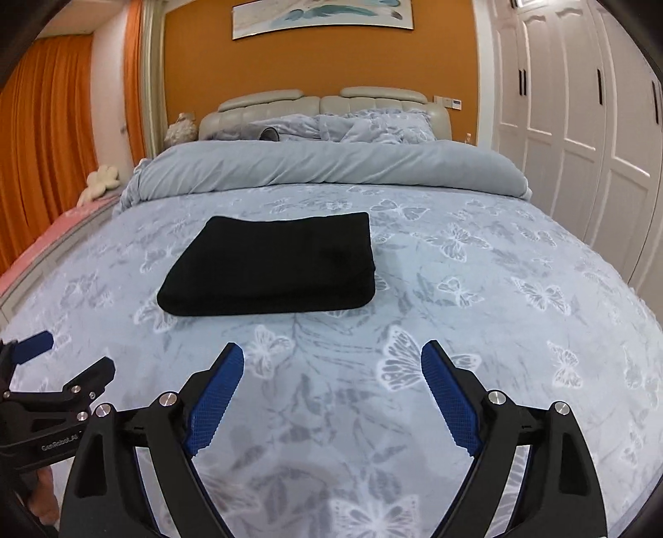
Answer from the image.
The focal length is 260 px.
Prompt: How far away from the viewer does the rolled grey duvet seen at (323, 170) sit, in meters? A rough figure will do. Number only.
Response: 0.83

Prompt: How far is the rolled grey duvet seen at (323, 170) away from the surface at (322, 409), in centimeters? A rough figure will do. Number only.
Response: 78

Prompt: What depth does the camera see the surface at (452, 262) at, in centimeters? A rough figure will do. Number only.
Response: 41

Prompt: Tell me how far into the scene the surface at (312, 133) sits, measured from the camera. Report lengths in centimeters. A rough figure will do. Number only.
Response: 118

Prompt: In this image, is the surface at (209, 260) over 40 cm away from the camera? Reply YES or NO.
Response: NO

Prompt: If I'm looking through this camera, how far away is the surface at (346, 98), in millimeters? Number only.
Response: 1470

